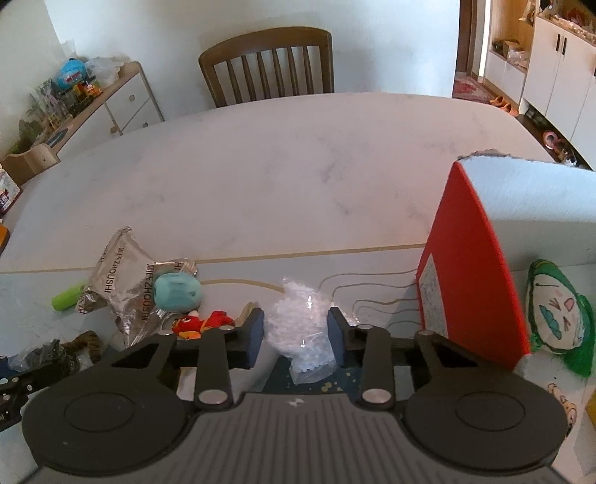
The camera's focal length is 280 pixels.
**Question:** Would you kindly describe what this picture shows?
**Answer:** A black two-jawed gripper is over a pale table holding bubble wrap, a crumpled silvery packet, small colourful items and a red box with a white interior, with a wooden chair and white cabinets in the background.

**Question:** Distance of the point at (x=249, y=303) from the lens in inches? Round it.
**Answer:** I'd estimate 8 in.

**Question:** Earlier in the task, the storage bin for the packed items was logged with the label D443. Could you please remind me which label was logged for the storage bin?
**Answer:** The storage bin was logged with the label D443.

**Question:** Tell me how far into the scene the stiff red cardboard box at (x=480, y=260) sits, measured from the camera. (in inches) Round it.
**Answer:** It's 4 in away.

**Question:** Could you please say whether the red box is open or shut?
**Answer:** It is open.

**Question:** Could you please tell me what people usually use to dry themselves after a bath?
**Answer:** A towel.

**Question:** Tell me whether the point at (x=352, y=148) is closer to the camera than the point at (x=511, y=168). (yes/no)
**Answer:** no

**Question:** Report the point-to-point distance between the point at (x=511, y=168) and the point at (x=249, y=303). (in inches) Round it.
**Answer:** They're about 8 in apart.

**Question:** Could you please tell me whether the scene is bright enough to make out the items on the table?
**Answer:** Yes, the scene is bright enough to make out the items on the table.

